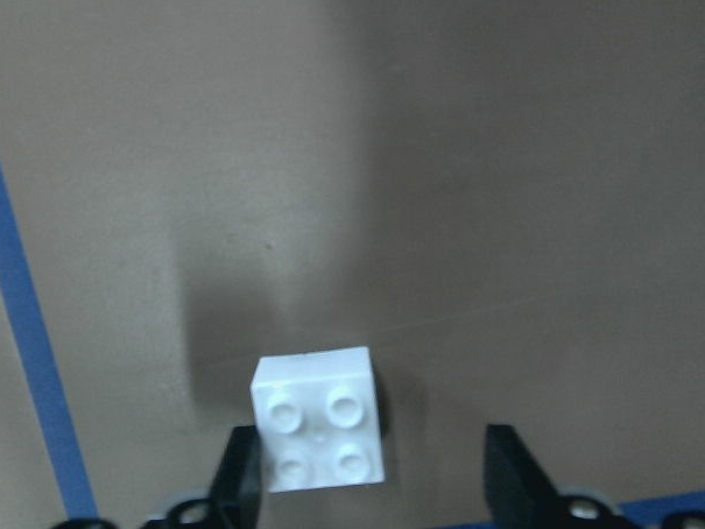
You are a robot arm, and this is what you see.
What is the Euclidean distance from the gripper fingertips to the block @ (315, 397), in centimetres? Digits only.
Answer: 3.0
